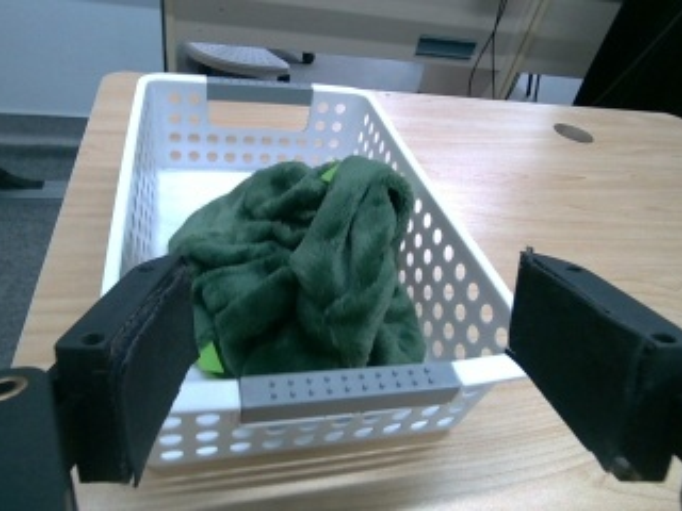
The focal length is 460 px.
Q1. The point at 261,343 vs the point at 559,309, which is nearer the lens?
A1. point at 559,309

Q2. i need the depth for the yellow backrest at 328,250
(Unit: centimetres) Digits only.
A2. not in view

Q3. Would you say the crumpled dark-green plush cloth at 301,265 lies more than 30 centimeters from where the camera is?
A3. no

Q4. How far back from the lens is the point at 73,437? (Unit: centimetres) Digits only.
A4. 6.3

